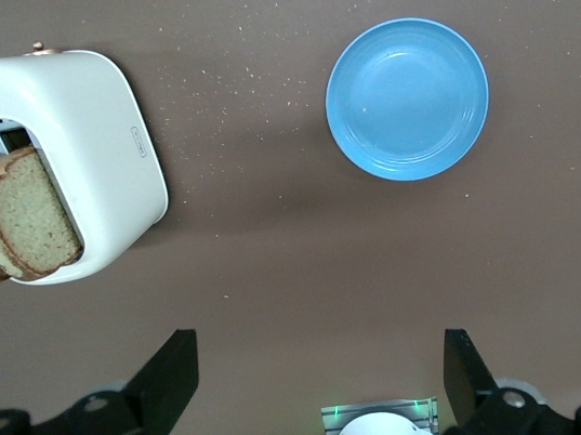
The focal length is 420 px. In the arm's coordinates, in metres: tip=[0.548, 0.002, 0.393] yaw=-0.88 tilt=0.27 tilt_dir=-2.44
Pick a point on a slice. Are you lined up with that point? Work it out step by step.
Slice: pixel (38, 239)
Spot straight below the gripper: (338, 122)
Error right in the image: about -0.264 m
Error up in the image: about -0.056 m
Image right, in the arm's axes = (cos(yaw), sin(yaw)) = (cos(-0.88), sin(-0.88)) = (0.637, -0.771)
Image up, in the arm's axes = (-sin(yaw), cos(yaw)) = (0.771, 0.637)
Move = error right * image right + error up * image up = -0.264 * (0.637, -0.771) + (-0.056) * (0.771, 0.637) = (-0.211, 0.168) m
New position = tip + move = (0.548, 0.002) + (-0.211, 0.168) = (0.337, 0.170) m
Distance to move = sqrt((-0.211)^2 + 0.168^2) = 0.270 m
Lined up (within 0.02 m)? 0.270 >= 0.02, so no
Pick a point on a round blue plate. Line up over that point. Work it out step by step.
Round blue plate: pixel (408, 91)
Spot straight below the gripper: (338, 122)
Error right in the image: about 0.088 m
Error up in the image: about 0.033 m
Image right, in the arm's axes = (cos(yaw), sin(yaw)) = (cos(-0.88), sin(-0.88)) = (0.637, -0.771)
Image up, in the arm's axes = (-sin(yaw), cos(yaw)) = (0.771, 0.637)
Move = error right * image right + error up * image up = 0.088 * (0.637, -0.771) + 0.033 * (0.771, 0.637) = (0.081, -0.047) m
New position = tip + move = (0.548, 0.002) + (0.081, -0.047) = (0.629, -0.045) m
Distance to move = sqrt(0.081^2 + (-0.047)^2) = 0.094 m
Lined up before the move (within 0.02 m)? 0.094 >= 0.02, so no
